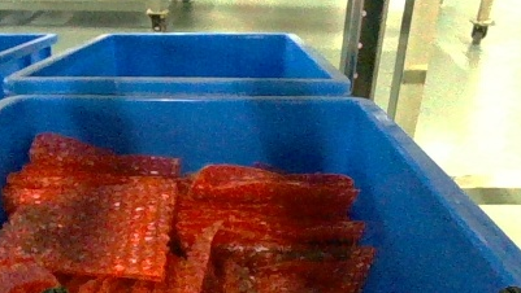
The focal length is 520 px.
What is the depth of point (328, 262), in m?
0.408
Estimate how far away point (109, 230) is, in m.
0.386
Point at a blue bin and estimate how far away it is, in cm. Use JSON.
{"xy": [237, 62], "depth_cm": 95.7}
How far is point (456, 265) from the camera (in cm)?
25.8
